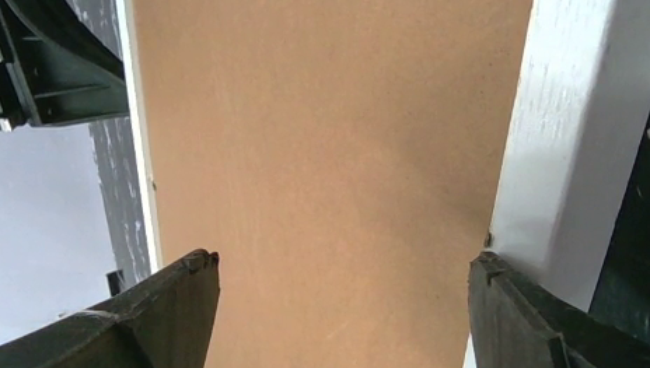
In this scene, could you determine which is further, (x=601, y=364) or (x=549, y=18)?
(x=549, y=18)

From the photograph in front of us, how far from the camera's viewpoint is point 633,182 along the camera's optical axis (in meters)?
0.14

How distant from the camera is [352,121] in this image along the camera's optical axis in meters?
0.20

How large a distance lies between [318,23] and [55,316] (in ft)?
2.39

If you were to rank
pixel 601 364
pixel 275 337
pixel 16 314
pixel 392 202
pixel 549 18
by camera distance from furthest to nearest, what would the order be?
1. pixel 16 314
2. pixel 275 337
3. pixel 392 202
4. pixel 549 18
5. pixel 601 364

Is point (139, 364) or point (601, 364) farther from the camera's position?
point (139, 364)

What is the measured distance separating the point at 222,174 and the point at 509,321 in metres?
0.23

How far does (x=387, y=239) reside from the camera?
198mm

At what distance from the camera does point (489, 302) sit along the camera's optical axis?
0.394ft

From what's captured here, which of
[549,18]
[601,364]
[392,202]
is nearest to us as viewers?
[601,364]

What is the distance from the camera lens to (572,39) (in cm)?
11.5

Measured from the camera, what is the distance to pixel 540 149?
12.9cm

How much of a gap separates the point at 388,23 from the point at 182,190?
235mm

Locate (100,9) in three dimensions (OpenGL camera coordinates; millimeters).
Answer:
(-189, 148, -530)

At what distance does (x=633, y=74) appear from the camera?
0.12 metres

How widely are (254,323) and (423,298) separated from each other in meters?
0.16

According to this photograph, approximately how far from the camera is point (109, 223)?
0.78 metres

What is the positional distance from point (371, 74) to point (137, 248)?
1.700ft

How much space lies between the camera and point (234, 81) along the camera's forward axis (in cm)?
27.3

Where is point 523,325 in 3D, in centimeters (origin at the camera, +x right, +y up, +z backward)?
(3.2, -2.3, -9.4)

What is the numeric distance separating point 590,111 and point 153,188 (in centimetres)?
36.1

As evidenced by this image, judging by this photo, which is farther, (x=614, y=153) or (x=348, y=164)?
(x=348, y=164)

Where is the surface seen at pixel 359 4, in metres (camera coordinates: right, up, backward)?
(0.011, 0.054, -0.182)
